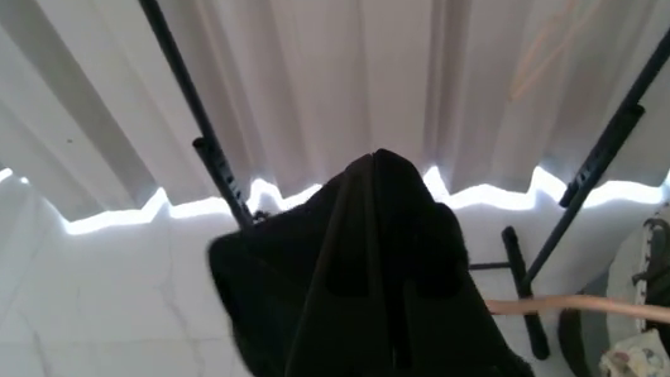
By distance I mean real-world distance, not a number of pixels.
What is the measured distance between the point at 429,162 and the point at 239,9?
0.75 metres

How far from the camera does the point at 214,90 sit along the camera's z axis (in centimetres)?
114.7

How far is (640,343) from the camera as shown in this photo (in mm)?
674

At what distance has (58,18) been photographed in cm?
94.9

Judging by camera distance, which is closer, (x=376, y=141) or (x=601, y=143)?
(x=601, y=143)

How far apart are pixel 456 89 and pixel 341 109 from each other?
325 millimetres

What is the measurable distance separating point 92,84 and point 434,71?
0.91 meters

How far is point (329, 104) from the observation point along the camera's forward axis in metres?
1.19

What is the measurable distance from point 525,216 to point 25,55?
1.49 m

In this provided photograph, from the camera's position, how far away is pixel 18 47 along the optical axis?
97.6 cm

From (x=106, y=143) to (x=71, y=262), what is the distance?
45.7 centimetres

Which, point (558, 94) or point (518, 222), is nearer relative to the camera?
point (558, 94)

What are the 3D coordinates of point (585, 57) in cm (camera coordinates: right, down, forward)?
(63.0, -32.9, 101.3)

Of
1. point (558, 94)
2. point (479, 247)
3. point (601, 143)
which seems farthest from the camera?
point (479, 247)

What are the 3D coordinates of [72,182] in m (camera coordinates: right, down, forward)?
(-0.880, -0.020, 1.391)

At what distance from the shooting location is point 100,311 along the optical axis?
1313 mm

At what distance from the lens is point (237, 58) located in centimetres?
108.7

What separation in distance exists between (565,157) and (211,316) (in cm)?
124.9

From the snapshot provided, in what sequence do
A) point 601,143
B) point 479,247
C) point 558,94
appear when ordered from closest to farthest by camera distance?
1. point 601,143
2. point 558,94
3. point 479,247

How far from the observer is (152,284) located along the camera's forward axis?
1.35 metres

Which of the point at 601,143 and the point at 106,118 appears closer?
the point at 601,143

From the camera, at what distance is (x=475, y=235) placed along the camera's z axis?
4.399ft

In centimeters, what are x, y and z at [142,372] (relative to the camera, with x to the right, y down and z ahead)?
(-55.2, 52.7, 119.7)
